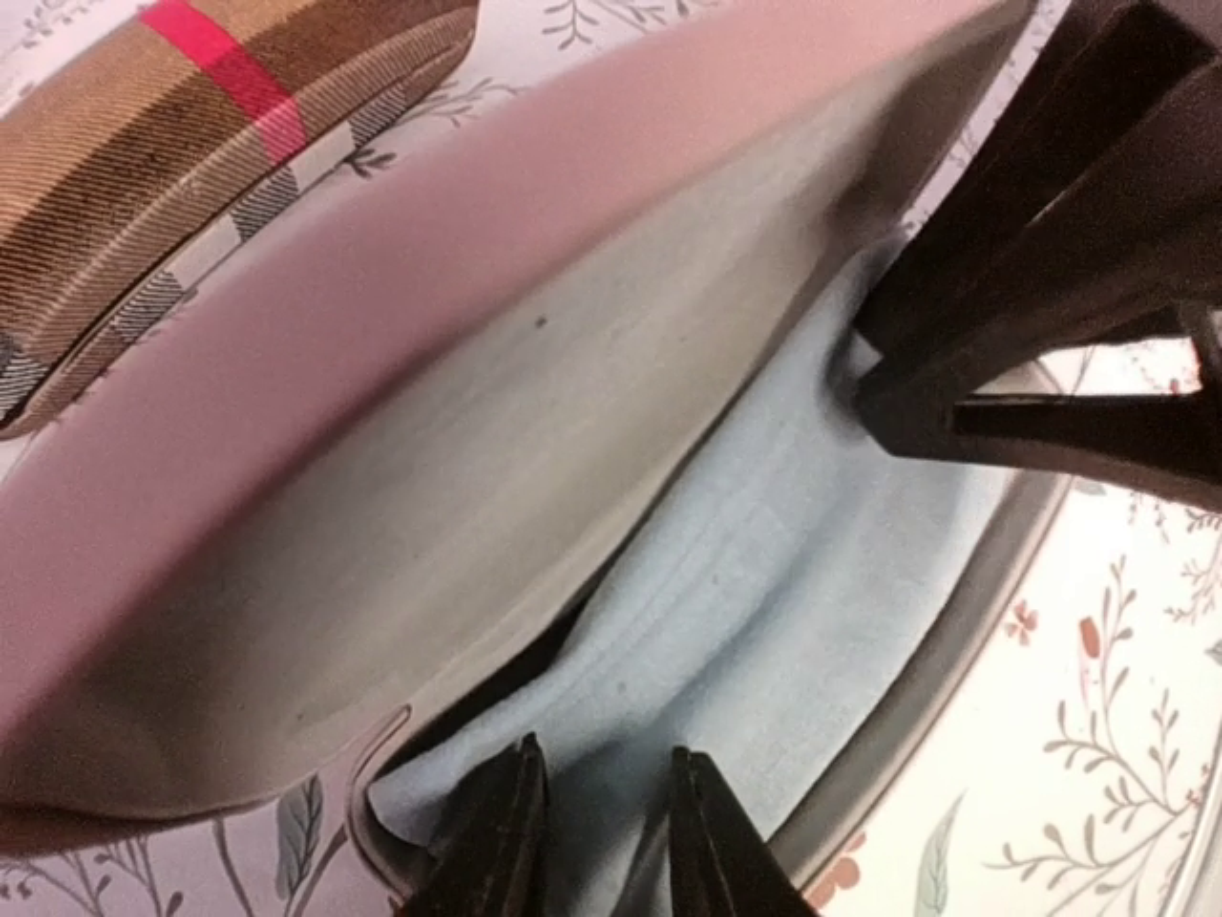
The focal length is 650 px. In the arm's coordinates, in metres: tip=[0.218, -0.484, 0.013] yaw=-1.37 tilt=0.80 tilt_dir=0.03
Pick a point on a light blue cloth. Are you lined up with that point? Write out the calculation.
Light blue cloth: at (795, 564)
Going straight down, the gripper lands at: (598, 771)
Offset right in the image ≈ 0.037 m
Offset up in the image ≈ 0.035 m
Image right, in the arm's axes = (cos(yaw), sin(yaw)) = (cos(-1.37), sin(-1.37)) = (0.199, -0.980)
Image up, in the arm's axes = (-sin(yaw), cos(yaw)) = (0.980, 0.199)
Move = offset right × image right + offset up × image up = 0.037 × (0.199, -0.980) + 0.035 × (0.980, 0.199) = (0.042, -0.029) m
Goal = tip + move = (0.218, -0.484) + (0.042, -0.029) = (0.260, -0.513) m
Distance to move = √(0.042² + (-0.029)²) = 0.051 m
Lined up (within 0.02 m)? 0.051 ≥ 0.02, so no
